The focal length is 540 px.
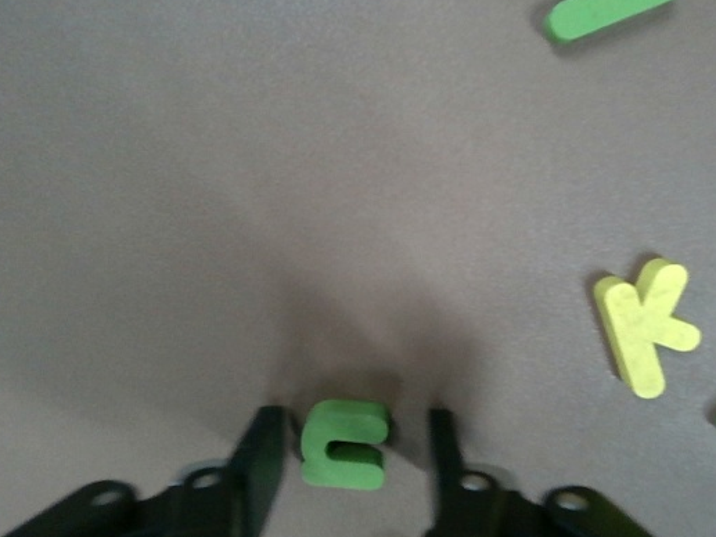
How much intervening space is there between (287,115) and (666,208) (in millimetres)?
103

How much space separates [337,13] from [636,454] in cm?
14.7

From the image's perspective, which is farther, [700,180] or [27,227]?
[27,227]

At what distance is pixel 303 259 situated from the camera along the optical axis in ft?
0.49

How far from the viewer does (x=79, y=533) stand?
102 millimetres

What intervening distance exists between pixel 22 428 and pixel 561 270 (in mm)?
165

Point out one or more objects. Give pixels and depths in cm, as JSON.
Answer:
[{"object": "green letter", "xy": [345, 443], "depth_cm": 15.9}]

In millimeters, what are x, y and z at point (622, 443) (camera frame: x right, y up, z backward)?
(76, -50, -150)

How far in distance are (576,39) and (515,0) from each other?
0.02m

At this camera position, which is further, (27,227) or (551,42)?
(27,227)

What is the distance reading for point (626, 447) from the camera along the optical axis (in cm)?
15.1

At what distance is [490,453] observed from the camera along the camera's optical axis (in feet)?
0.51

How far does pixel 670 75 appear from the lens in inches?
5.09

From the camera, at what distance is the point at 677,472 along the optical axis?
0.494 feet

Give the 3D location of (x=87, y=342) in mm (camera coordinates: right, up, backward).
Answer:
(-78, -21, -159)

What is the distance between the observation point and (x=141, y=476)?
16.7 centimetres

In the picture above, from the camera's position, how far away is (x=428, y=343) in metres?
0.15
